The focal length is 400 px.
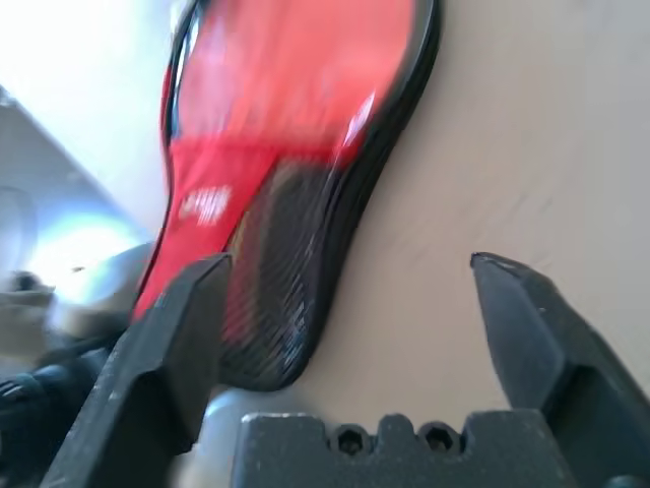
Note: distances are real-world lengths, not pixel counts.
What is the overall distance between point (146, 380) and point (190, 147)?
185 mm

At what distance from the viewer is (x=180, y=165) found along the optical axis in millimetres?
232

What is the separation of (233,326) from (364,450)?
137 millimetres

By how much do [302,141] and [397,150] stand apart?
0.048 meters

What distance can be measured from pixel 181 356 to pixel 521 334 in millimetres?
73

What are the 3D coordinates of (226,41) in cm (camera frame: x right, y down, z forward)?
(-5.9, -12.9, 25.3)

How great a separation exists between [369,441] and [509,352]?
4.8 centimetres

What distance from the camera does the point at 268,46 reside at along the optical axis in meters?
0.235

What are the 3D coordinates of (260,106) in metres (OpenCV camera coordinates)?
(-0.033, -0.077, 0.223)

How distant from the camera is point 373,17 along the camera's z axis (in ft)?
0.687

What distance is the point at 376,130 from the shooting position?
18.7 cm

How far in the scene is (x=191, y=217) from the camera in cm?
21.4

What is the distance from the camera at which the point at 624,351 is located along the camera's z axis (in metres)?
0.136

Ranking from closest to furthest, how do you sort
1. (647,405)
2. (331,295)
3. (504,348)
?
1. (647,405)
2. (504,348)
3. (331,295)

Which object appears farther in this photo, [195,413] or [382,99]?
[382,99]

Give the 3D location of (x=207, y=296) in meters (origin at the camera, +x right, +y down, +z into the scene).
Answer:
(-0.027, 0.013, 0.098)

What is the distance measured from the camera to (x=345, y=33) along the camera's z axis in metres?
0.214

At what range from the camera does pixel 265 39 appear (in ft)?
0.782

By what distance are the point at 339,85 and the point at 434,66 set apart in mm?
48

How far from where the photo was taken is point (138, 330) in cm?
8.2

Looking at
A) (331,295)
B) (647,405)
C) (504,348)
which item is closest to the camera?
(647,405)

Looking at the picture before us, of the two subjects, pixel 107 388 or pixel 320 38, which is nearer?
pixel 107 388
